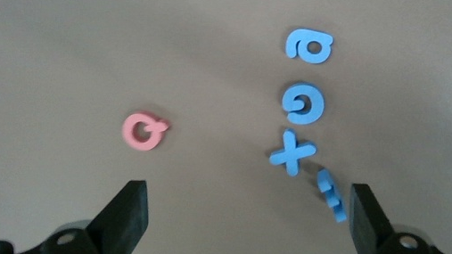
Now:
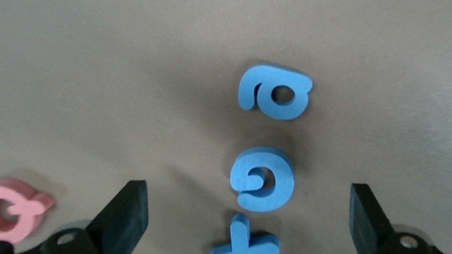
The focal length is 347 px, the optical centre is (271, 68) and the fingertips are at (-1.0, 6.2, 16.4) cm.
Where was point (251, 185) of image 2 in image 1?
[296, 107]
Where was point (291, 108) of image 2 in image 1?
[319, 55]
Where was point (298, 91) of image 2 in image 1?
[323, 44]
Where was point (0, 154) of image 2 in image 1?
[137, 94]
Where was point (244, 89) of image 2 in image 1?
[289, 45]
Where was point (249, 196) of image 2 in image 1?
[294, 114]
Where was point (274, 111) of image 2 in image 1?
[309, 58]
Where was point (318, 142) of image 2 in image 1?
[339, 77]
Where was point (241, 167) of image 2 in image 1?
[289, 96]
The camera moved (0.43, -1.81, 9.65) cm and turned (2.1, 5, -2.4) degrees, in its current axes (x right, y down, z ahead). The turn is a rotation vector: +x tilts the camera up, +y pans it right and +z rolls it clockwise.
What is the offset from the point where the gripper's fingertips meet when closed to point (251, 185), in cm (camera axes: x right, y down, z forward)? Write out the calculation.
In image 1: (296, 107)
Lens distortion: small
Corrected for the turn = (296, 107) rotated by (-2.1, -5, 2.4) degrees = (264, 120)
Disparity in y = 120 - 185 = -65 px
Pixels from centre = 120 - 68 = 52 px
Depth = (focal length * move down - pixels from centre * move ahead) / disparity = (347 * (-1.81) - 52 * 9.65) / (-65) = (-628.07 - 501.8) / (-65) = -1129.87 / (-65) = 17.4 cm
Right of the camera = (x - centre x) * depth / focal length = (251 - 271) * 17.4 / 347 = -1.0 cm
Down from the camera = (y - centre y) * depth / focal length = (185 - 68) * 17.4 / 347 = 5.9 cm
From the fingertips = (right, down, depth) - fingertips = (-1.0, 5.9, 17.4) - (-1.0, 6.2, 16.4) = (0.0, -0.3, 1.0) cm
Between the fingers? maybe
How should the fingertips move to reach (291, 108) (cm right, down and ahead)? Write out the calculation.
In image 1: (319, 55)
Lens distortion: small
Corrected for the turn = (319, 55) rotated by (-2.1, -5, 2.4) degrees = (289, 69)
Disparity in y = 69 - 108 = -39 px
Pixels from centre = 69 - 68 = 1 px
Depth = (focal length * move down - pixels from centre * move ahead) / disparity = (347 * (-1.81) - 1 * 9.65) / (-39) = (-628.07 - 9.65) / (-39) = -637.72 / (-39) = 16.4 cm
Right of the camera = (x - centre x) * depth / focal length = (291 - 271) * 16.4 / 347 = 0.9 cm
Down from the camera = (y - centre y) * depth / focal length = (108 - 68) * 16.4 / 347 = 1.9 cm
From the fingertips = (right, down, depth) - fingertips = (0.9, 1.9, 16.4) - (-1.0, 6.2, 16.4) = (1.9, -4.3, 0.0) cm
Between the fingers? no
